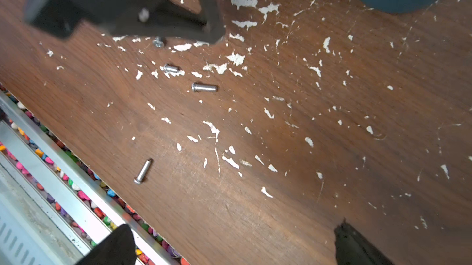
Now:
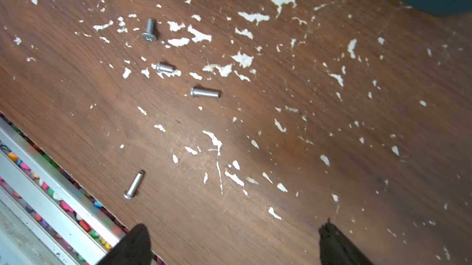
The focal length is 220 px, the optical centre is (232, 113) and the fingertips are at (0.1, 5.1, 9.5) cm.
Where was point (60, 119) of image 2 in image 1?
[82, 117]
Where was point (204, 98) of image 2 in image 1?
[204, 92]
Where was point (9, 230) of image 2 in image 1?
[31, 218]
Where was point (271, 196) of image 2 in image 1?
[263, 177]
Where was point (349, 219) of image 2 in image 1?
[333, 194]
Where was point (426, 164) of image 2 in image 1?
[397, 140]
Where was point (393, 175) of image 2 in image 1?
[369, 152]
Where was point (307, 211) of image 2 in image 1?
[295, 189]
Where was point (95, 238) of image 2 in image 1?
[107, 224]
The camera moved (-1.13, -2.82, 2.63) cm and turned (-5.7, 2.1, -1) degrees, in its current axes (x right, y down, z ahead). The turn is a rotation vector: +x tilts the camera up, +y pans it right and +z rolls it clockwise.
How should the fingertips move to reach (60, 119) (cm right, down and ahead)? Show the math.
Match in image 1: (82, 117)
Lens distortion: small
Corrected for the turn = (82, 117) rotated by (5.7, -2.1, 1) degrees = (69, 92)
Disparity in y = 92 - 119 = -27 px
Pixels from centre = 92 - 113 = -21 px
Depth = (focal length * move down - pixels from centre * move ahead) / disparity = (220 * (-2.82) - (-21) * 2.63) / (-27) = (-620.4 - (-55.23)) / (-27) = -565.17 / (-27) = 20.9 cm
Right of the camera = (x - centre x) * depth / focal length = (60 - 232) * 20.9 / 220 = -16.3 cm
Down from the camera = (y - centre y) * depth / focal length = (119 - 113) * 20.9 / 220 = 0.6 cm
From the fingertips = (right, down, depth) - fingertips = (-16.3, 0.6, 20.9) - (0.1, 5.1, 9.5) = (-16.4, -4.5, 11.4) cm
Would closing now pinch that exact spot? no
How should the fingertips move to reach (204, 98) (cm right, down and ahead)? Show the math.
Match in image 1: (204, 92)
Lens distortion: small
Corrected for the turn = (204, 92) rotated by (5.7, -2.1, 1) degrees = (196, 69)
Disparity in y = 69 - 98 = -29 px
Pixels from centre = 69 - 113 = -44 px
Depth = (focal length * move down - pixels from centre * move ahead) / disparity = (220 * (-2.82) - (-44) * 2.63) / (-29) = (-620.4 - (-115.72)) / (-29) = -504.68 / (-29) = 17.4 cm
Right of the camera = (x - centre x) * depth / focal length = (204 - 232) * 17.4 / 220 = -2.2 cm
Down from the camera = (y - centre y) * depth / focal length = (98 - 113) * 17.4 / 220 = -1.2 cm
From the fingertips = (right, down, depth) - fingertips = (-2.2, -1.2, 17.4) - (0.1, 5.1, 9.5) = (-2.3, -6.3, 7.9) cm
Would closing now pinch that exact spot? no
